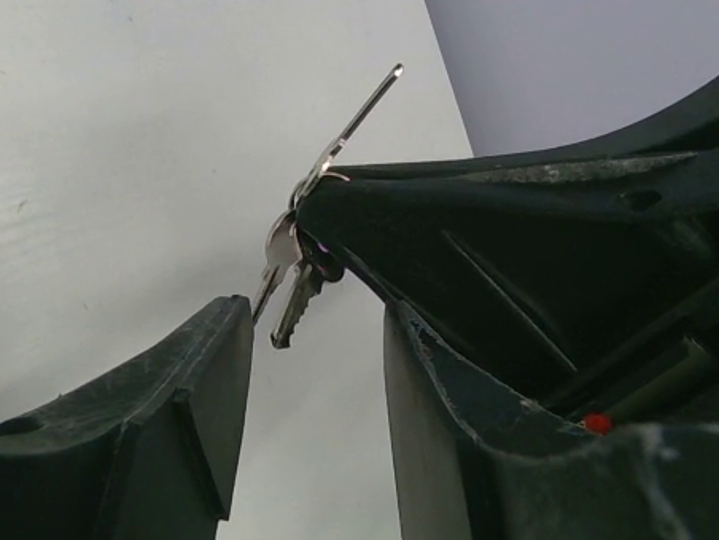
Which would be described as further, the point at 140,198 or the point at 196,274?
the point at 196,274

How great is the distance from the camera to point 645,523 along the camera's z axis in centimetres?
3.2

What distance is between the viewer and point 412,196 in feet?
0.500

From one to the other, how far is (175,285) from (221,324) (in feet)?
0.595

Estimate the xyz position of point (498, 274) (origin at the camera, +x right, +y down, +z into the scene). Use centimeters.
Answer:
(3.5, 0.1, 15.8)

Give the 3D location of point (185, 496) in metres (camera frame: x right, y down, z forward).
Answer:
(-0.025, 0.032, 0.088)

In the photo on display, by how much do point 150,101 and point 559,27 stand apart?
18.73 inches

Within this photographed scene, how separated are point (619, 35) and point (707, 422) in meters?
0.552

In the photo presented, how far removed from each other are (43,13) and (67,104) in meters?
0.041

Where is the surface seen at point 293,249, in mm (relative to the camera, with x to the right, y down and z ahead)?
(-18, -6, 167)

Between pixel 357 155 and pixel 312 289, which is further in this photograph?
pixel 357 155

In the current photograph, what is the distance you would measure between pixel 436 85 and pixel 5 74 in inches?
17.21

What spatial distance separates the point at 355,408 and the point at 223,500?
11.00 inches

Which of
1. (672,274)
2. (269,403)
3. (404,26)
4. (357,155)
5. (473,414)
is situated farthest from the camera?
(404,26)

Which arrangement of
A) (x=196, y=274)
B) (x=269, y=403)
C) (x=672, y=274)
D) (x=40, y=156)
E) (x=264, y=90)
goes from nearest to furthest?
(x=672, y=274), (x=40, y=156), (x=196, y=274), (x=269, y=403), (x=264, y=90)

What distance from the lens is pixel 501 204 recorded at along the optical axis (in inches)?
5.84

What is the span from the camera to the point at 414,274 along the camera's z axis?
162 millimetres

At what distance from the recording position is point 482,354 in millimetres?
168

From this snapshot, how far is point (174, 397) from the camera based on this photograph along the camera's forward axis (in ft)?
0.282

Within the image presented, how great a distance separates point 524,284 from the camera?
158 millimetres

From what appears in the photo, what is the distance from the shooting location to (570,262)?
0.153 meters

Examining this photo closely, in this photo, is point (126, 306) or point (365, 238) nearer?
point (365, 238)

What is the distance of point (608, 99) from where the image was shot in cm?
62.3
